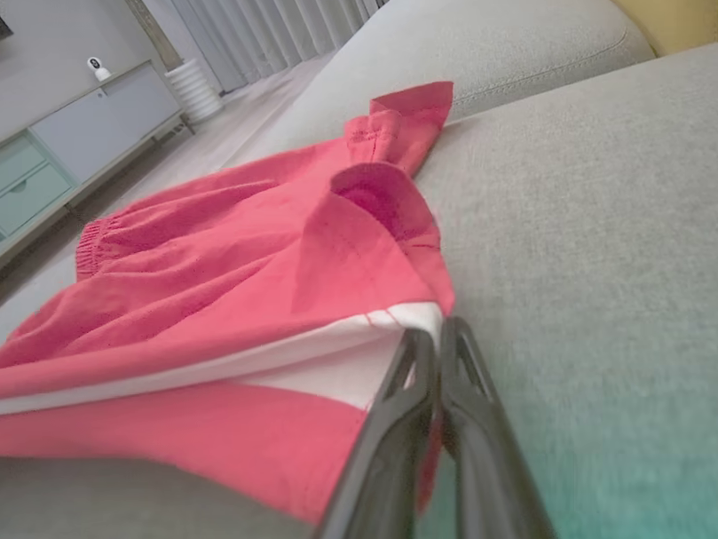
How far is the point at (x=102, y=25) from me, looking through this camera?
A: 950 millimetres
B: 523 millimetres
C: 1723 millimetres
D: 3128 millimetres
D
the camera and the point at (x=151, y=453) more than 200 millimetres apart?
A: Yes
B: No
B
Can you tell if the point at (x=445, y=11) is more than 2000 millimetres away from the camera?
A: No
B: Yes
A
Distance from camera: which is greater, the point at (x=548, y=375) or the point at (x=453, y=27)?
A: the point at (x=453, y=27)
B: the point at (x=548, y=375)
A
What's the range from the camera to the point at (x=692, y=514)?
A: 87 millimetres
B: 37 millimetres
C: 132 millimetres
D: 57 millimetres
A
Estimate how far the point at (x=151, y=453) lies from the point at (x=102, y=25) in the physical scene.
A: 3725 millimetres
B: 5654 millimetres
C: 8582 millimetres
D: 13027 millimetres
A
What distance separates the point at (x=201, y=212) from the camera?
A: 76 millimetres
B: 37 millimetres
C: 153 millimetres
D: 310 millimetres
D
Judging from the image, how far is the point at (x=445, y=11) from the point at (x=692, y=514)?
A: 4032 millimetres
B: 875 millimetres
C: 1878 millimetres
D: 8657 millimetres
B
